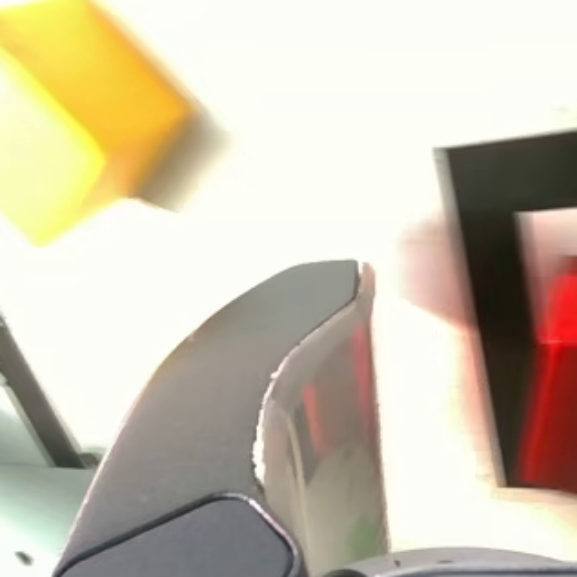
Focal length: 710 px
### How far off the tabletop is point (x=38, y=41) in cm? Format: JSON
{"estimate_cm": 2.8}

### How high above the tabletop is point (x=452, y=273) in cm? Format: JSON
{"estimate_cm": 0.0}

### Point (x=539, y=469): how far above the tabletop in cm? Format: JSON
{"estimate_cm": 4.2}

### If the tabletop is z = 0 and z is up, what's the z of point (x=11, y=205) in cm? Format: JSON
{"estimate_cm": 4.2}

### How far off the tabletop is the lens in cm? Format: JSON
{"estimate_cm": 16.3}

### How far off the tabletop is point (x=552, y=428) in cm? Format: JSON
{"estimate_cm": 4.2}

